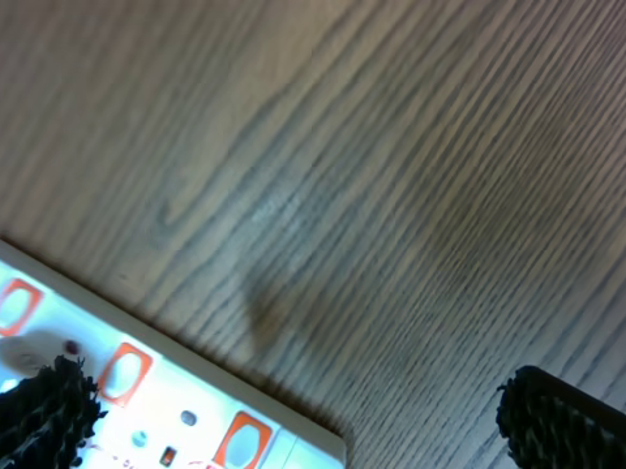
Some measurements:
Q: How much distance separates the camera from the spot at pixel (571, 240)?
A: 0.168 meters
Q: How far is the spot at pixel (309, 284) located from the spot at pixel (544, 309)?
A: 0.095 meters
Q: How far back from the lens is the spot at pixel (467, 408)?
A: 0.173 meters
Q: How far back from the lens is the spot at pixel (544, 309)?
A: 0.169 meters
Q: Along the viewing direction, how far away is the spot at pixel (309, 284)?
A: 0.180 meters
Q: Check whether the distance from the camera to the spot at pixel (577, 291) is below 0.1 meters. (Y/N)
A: N
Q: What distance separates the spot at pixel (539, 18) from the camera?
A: 0.168 meters
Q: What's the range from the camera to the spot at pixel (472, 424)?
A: 0.173 meters
